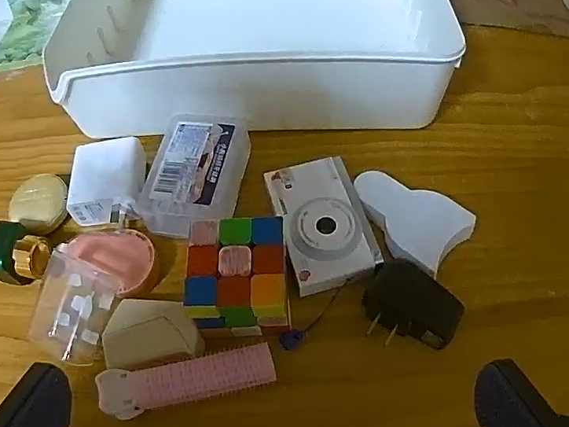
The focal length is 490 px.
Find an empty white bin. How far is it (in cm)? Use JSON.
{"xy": [260, 24], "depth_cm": 44.7}
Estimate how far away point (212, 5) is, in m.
0.469
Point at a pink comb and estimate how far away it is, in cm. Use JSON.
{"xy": [189, 380], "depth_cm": 26.3}
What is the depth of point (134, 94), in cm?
33.3
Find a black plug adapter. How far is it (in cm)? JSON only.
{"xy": [413, 305], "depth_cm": 27.4}
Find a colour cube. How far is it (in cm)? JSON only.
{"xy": [238, 272], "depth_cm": 25.9}
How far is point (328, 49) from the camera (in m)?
0.422
